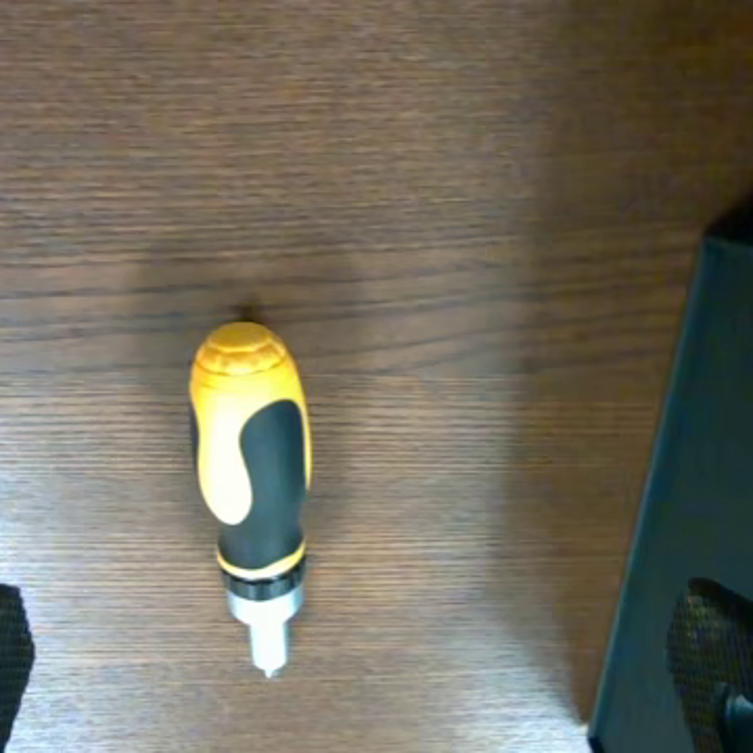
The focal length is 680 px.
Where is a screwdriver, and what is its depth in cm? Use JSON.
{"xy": [247, 396], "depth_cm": 15.8}
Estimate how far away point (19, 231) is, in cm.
17.2
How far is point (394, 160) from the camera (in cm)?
17.1
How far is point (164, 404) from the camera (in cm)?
19.0
